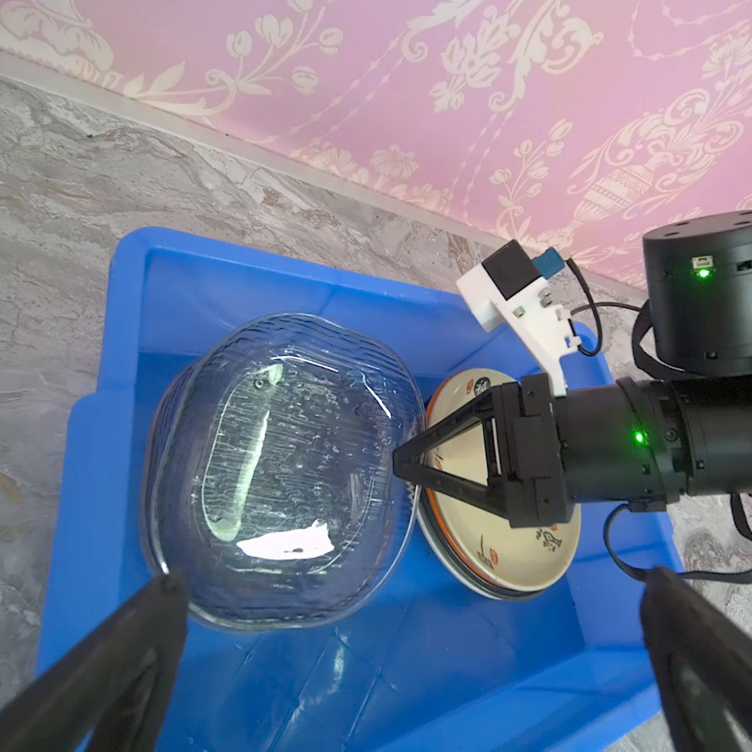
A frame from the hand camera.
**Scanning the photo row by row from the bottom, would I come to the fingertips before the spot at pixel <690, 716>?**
no

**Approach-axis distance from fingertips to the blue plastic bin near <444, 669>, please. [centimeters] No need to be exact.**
11

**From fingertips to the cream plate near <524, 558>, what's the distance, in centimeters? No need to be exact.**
27

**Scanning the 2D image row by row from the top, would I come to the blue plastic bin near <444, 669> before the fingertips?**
no

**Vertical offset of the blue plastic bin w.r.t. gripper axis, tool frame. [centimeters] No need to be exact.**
down: 23

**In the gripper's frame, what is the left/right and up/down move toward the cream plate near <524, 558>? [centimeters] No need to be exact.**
right: 8 / down: 20

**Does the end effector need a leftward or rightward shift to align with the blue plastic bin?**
right

